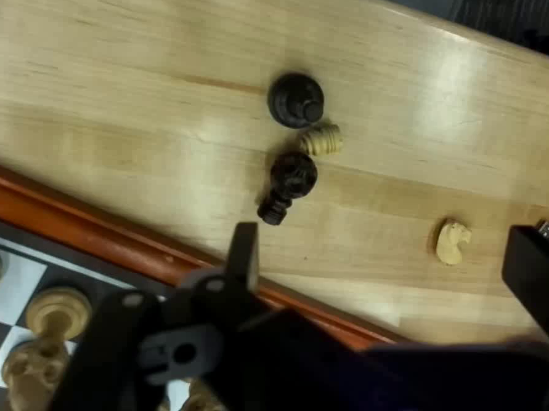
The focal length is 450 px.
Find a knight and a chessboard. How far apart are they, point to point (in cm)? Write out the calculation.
Knight: pixel (451, 243), depth: about 31.2 cm
Chessboard: pixel (66, 220), depth: about 22.8 cm
Gap across the image: about 22.3 cm
Depth gap = 31.2 - 22.8 = 8.4 cm
Distance = sqrt(gap across the image^2 + depth gap^2) = sqrt(22.3^2 + 8.4^2) = 23.8 cm
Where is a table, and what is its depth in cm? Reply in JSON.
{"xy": [133, 91], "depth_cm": 23.0}
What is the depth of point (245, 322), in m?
0.094
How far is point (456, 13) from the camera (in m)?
1.100
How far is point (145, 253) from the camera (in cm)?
24.7
